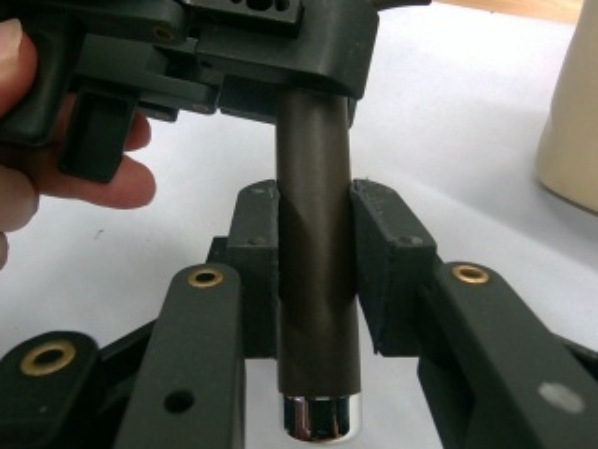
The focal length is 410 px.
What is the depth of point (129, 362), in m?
0.070
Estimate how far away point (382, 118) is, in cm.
28.3
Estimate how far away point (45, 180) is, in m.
0.130
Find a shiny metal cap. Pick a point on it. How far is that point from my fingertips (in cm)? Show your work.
Where the fingertips would meet: pixel (317, 248), depth ≈ 11.2 cm
Shiny metal cap: pixel (316, 418), depth ≈ 8.9 cm
Ahead = object depth − fingertip depth = 8.9 − 11.2 = -2.3 cm
Right of the fingertips ≈ -0.2 cm
Down from the fingertips ≈ 3.6 cm
Total distance = √(ahead² + right² + down²) = √((-2.3)² + (-0.2)² + 3.6²) = 4.3 cm
